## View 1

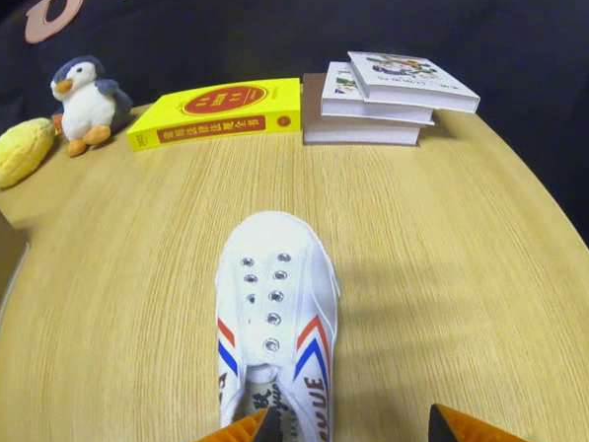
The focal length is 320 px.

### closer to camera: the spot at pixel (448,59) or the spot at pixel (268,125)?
The spot at pixel (268,125).

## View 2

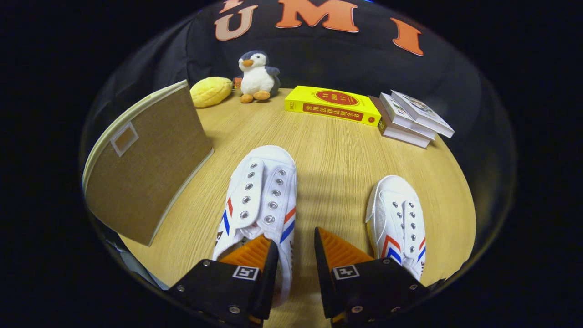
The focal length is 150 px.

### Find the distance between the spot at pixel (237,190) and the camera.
Roughly 15.1 cm.

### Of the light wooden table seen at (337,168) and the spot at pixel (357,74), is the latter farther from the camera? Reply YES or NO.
YES.

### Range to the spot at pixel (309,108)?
Roughly 36.8 cm.

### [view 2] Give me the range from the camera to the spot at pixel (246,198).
Roughly 14.0 cm.

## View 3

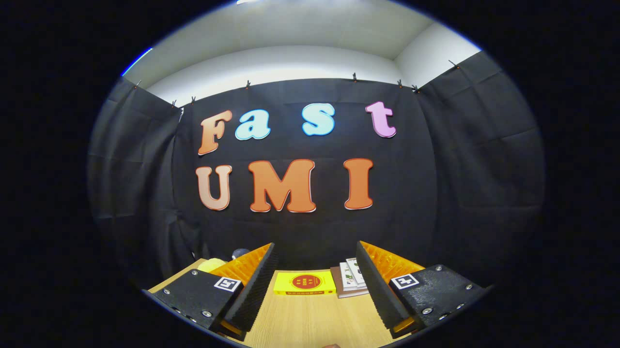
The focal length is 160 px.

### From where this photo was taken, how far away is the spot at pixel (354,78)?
Roughly 84.3 cm.

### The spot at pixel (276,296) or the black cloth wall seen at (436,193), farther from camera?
The black cloth wall seen at (436,193).

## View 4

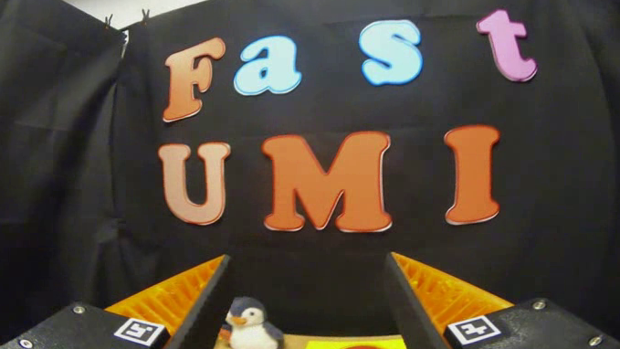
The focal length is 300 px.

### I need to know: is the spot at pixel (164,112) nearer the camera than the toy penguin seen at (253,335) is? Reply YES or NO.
NO.

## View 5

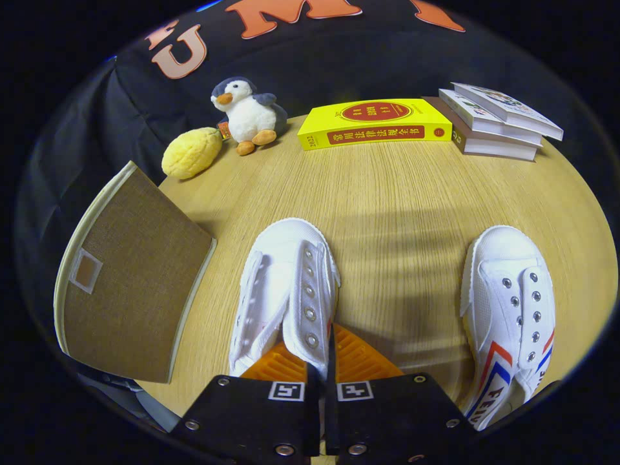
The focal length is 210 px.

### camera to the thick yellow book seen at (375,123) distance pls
Roughly 29.1 cm.

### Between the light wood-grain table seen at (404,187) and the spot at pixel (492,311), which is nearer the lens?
The spot at pixel (492,311).

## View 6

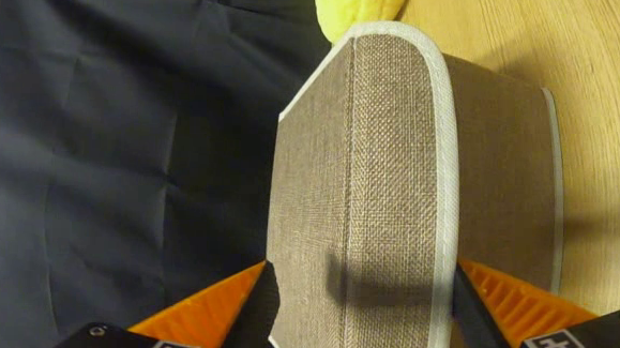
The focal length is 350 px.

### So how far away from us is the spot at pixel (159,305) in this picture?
Roughly 88.4 cm.

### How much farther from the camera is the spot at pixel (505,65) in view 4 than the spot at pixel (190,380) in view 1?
47.3 cm.

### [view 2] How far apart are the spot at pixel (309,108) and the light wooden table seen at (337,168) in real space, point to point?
Roughly 22.5 cm.

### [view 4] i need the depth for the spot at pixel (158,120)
Roughly 105.7 cm.

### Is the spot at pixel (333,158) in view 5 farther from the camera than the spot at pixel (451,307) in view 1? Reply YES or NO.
YES.

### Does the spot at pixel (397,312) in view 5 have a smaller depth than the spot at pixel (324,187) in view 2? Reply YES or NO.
YES.

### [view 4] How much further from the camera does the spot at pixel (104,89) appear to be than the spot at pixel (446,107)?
Roughly 36.0 cm.

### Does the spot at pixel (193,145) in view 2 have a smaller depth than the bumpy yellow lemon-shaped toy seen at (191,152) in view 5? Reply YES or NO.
YES.

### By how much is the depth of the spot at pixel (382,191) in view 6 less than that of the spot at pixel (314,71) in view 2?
35.9 cm.

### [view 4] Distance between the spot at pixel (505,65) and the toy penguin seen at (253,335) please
Roughly 104.5 cm.

